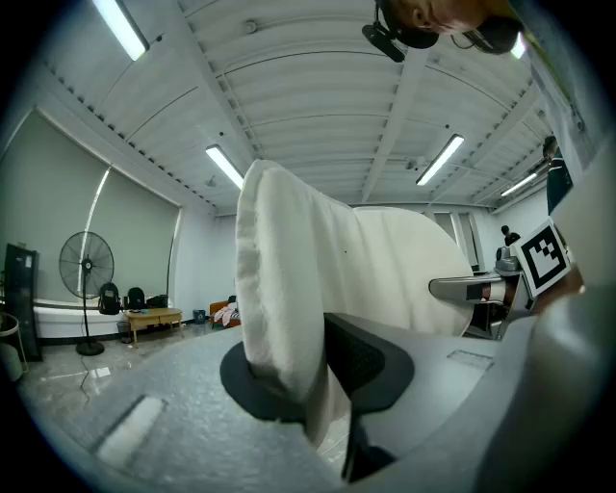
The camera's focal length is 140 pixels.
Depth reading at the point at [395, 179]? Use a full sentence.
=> The camera sees the point at [395, 179] at a depth of 2.55 meters.
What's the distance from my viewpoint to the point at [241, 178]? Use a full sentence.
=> From where the picture was taken, the point at [241, 178] is about 1.95 meters away.
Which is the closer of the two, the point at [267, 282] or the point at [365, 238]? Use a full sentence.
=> Depth-wise, of the point at [267, 282] and the point at [365, 238], the nearer is the point at [267, 282].
